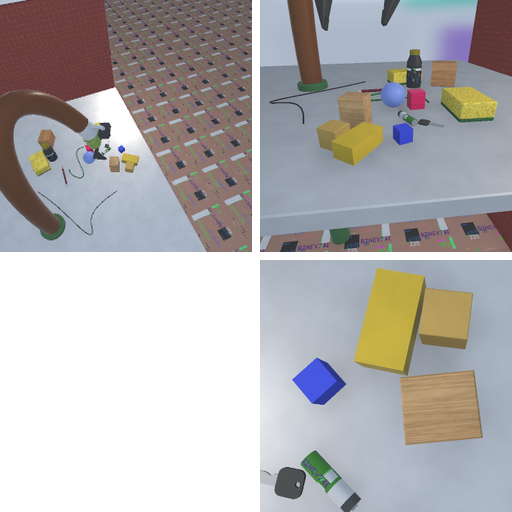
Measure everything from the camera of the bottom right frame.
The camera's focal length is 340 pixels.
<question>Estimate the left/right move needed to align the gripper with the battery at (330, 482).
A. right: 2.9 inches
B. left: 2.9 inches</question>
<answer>B</answer>
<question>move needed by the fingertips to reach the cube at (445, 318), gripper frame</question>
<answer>right: 0.3 inches / up: 0.1 inches / forward: 6.0 inches</answer>
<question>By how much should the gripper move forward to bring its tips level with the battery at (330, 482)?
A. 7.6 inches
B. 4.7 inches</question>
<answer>B</answer>
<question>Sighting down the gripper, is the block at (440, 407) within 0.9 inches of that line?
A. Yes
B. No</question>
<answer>B</answer>
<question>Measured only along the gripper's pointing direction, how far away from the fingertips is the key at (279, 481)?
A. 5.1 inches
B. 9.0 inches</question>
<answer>A</answer>
